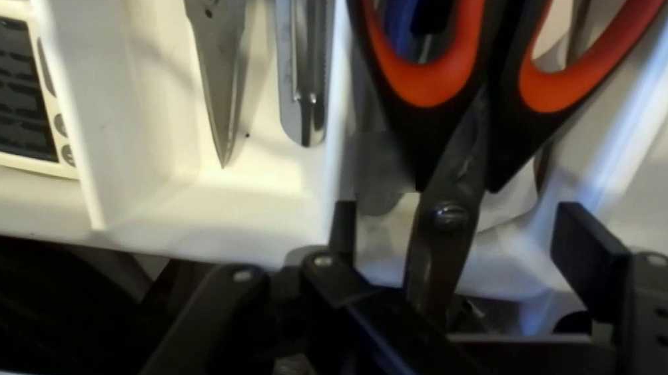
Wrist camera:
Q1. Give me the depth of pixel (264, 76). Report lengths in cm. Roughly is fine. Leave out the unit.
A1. 19

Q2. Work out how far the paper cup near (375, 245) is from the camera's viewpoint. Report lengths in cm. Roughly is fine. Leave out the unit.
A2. no paper cup in this image

